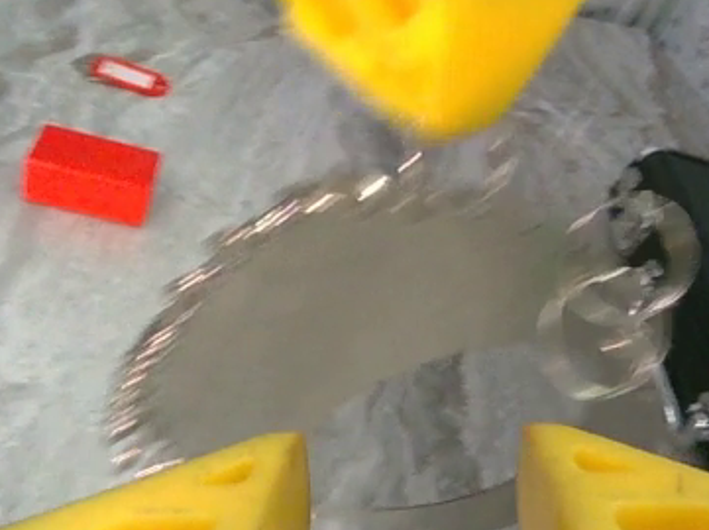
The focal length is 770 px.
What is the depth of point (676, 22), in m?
0.855
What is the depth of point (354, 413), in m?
0.367
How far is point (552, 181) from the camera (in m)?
0.569
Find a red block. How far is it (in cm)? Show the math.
Position in the image: (91, 171)
Opposite edges: (24, 159), (152, 190)
Apparent span = √((152 - 24)² + (190 - 159)²) = 132 px
Actual span ≈ 6.1 cm
Depth = focal length × actual span / apparent span = 770 × 6.1 / 132 = 35.6 cm
